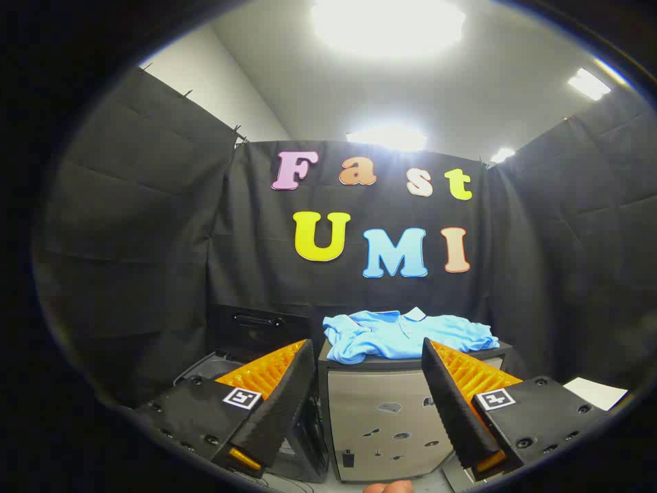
The range from the camera to point (260, 124) is 1.620m.
The z-distance from the camera to point (525, 302) is 0.698m.
From the viewpoint of this photo, point (246, 181) is 1.260m away.
The camera's distance to point (529, 168) comes out to 0.760m.
From the viewpoint of this photo, point (304, 233) is 1.216m away.
Point (514, 184) appears at a camera distance of 0.872m.
The camera's distance to point (239, 224) comes out to 1.183m.
